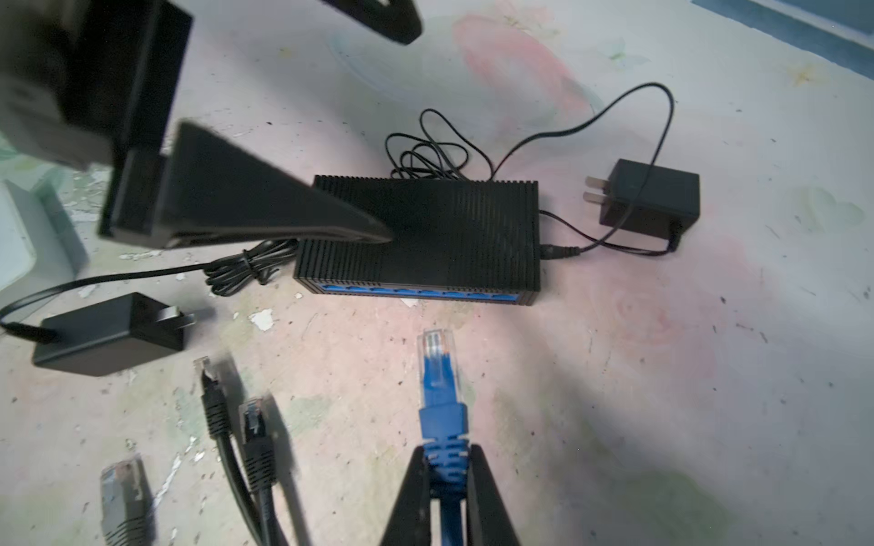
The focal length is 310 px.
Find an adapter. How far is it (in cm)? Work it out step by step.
Pixel: (125, 331)
Endpoints: (102, 302), (122, 369)
Size in the image = √((122 − 102)² + (369 − 302)²) = 70 px
Actual size ≈ 3.9 cm
Depth = focal length × actual size / size in the image = 310 × 3.9 / 70 = 17.3 cm
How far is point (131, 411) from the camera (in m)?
0.18
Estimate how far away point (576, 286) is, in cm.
19.6
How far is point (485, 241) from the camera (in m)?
0.18
